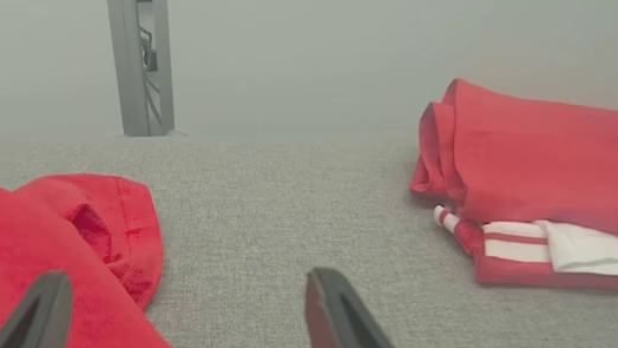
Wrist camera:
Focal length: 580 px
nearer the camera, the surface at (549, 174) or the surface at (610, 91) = The surface at (549, 174).
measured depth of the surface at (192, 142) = 451 millimeters.
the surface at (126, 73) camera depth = 745 millimeters.
